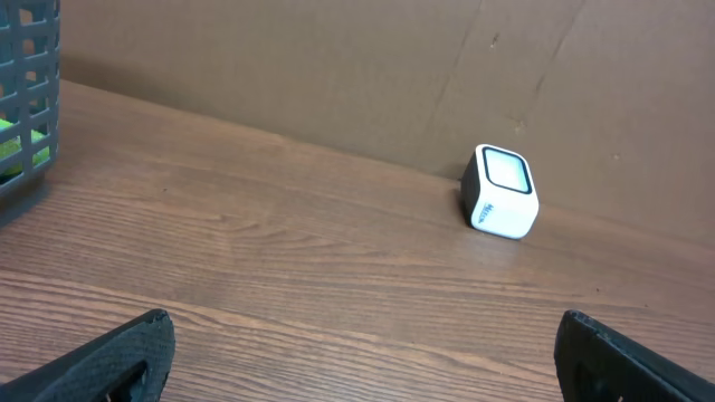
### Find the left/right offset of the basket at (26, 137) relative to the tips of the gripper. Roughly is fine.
26 cm left

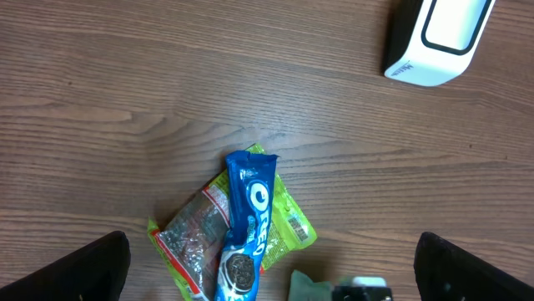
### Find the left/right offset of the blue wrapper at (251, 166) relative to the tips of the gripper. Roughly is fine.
2 cm left

